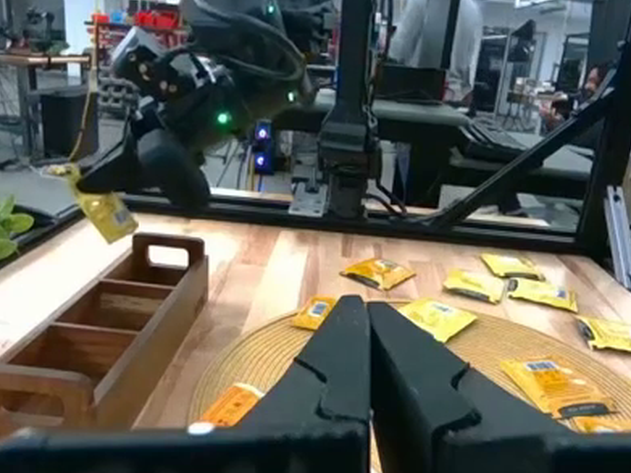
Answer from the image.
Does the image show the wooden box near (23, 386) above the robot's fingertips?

no

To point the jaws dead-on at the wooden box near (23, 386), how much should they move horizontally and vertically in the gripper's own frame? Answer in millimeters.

187mm left; 134mm down

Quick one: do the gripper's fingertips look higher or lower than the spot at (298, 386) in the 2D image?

higher

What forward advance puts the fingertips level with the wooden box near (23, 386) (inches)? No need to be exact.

6in

